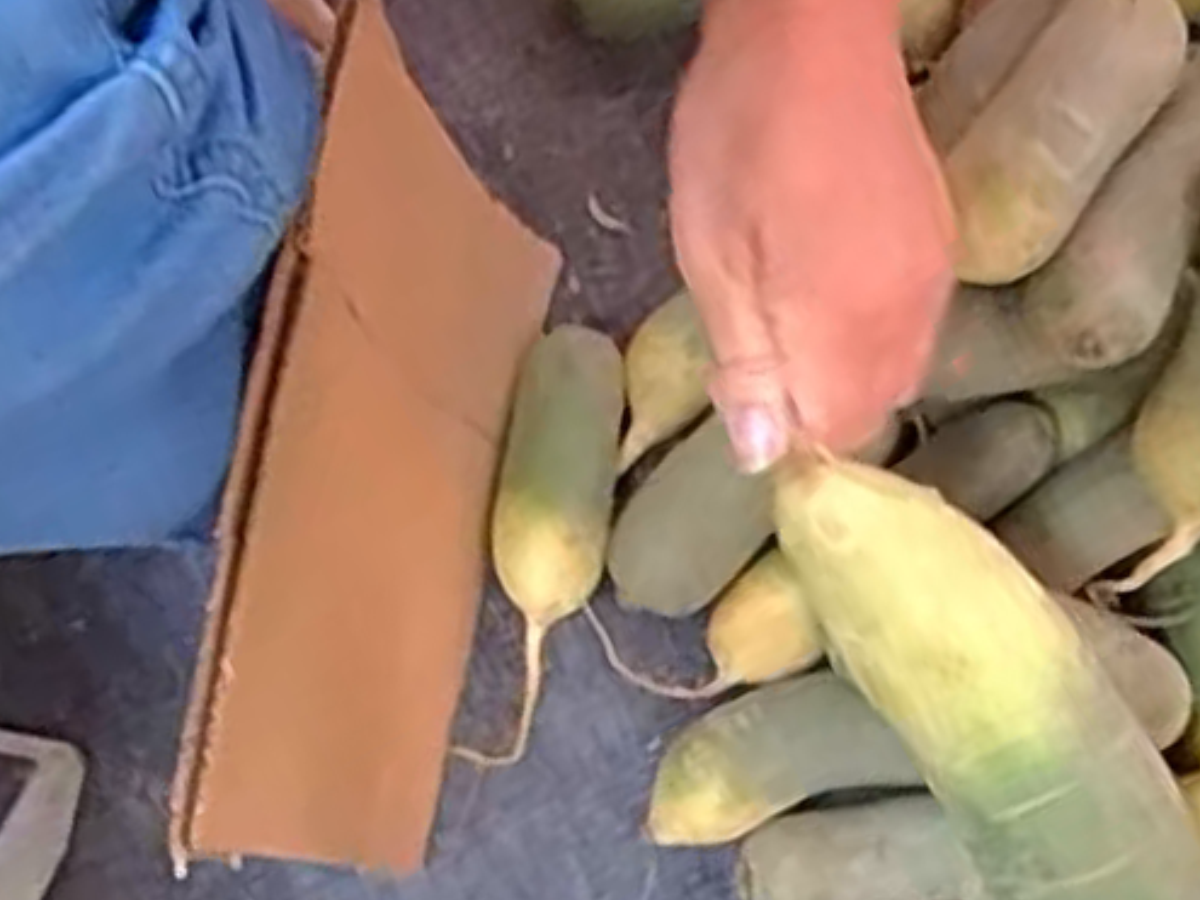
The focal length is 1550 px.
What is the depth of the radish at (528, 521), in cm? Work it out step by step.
Opposite edges: (577, 325), (509, 765)
True span ≈ 18.0 cm
Apparent span = √((577 − 509)² + (765 − 325)²) = 445 px
Depth = focal length × true span / apparent span = 1550 × 18.0 / 445 = 62.7 cm
